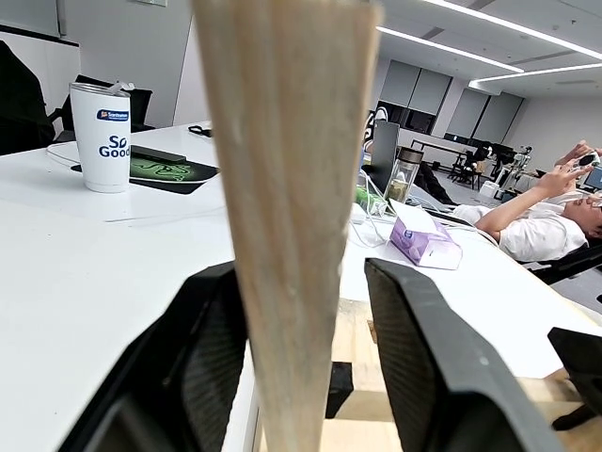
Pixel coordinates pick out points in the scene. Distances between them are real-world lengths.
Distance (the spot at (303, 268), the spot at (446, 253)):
56cm.
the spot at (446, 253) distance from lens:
56cm.
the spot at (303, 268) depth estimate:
6cm.
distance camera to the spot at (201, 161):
86cm.
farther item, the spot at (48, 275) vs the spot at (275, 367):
The spot at (48, 275).
